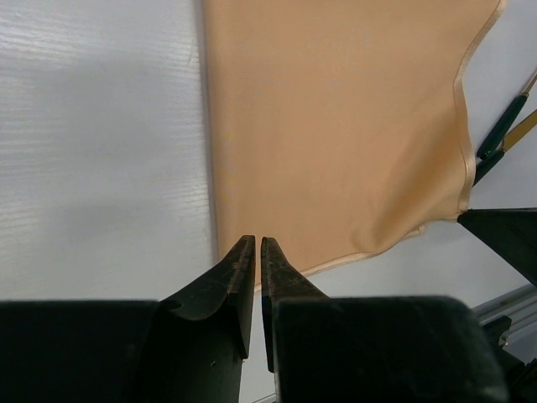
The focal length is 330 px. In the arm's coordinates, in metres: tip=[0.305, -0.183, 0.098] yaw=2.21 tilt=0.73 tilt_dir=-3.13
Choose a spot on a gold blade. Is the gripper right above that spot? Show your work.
Gold blade: at (512, 134)
Where the gripper would land: (201, 194)
Error right in the picture ~ 0.369 m
Error up in the picture ~ 0.021 m
Picture right, in the arm's axes = (cos(yaw), sin(yaw)) = (cos(2.21), sin(2.21)) = (-0.597, 0.803)
Picture up, in the arm's axes = (-sin(yaw), cos(yaw)) = (-0.803, -0.597)
Move = error right * picture right + error up * picture up = 0.369 * (-0.597, 0.803) + 0.021 * (-0.803, -0.597) = (-0.237, 0.284) m
New position = tip + move = (0.305, -0.183) + (-0.237, 0.284) = (0.068, 0.101) m
Distance to move = sqrt((-0.237)**2 + 0.284**2) = 0.370 m
Lined up (within 0.02 m)? 0.370 >= 0.02, so no
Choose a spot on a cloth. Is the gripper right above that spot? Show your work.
Cloth: at (341, 147)
Where the gripper would land: (201, 194)
Error right in the picture ~ 0.116 m
Error up in the picture ~ 0.024 m
Picture right, in the arm's axes = (cos(yaw), sin(yaw)) = (cos(2.21), sin(2.21)) = (-0.597, 0.803)
Picture up, in the arm's axes = (-sin(yaw), cos(yaw)) = (-0.803, -0.597)
Move = error right * picture right + error up * picture up = 0.116 * (-0.597, 0.803) + 0.024 * (-0.803, -0.597) = (-0.089, 0.079) m
New position = tip + move = (0.305, -0.183) + (-0.089, 0.079) = (0.216, -0.104) m
Distance to move = sqrt((-0.089)**2 + 0.079**2) = 0.119 m
Lined up (within 0.02 m)? 0.119 >= 0.02, so no
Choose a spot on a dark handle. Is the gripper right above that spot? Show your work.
Dark handle: at (492, 140)
Where the gripper would land: (201, 194)
Error right in the picture ~ 0.327 m
Error up in the picture ~ 0.017 m
Picture right, in the arm's axes = (cos(yaw), sin(yaw)) = (cos(2.21), sin(2.21)) = (-0.597, 0.803)
Picture up, in the arm's axes = (-sin(yaw), cos(yaw)) = (-0.803, -0.597)
Move = error right * picture right + error up * picture up = 0.327 * (-0.597, 0.803) + 0.017 * (-0.803, -0.597) = (-0.209, 0.252) m
New position = tip + move = (0.305, -0.183) + (-0.209, 0.252) = (0.096, 0.069) m
Distance to move = sqrt((-0.209)**2 + 0.252**2) = 0.327 m
Lined up (within 0.02 m)? 0.327 >= 0.02, so no
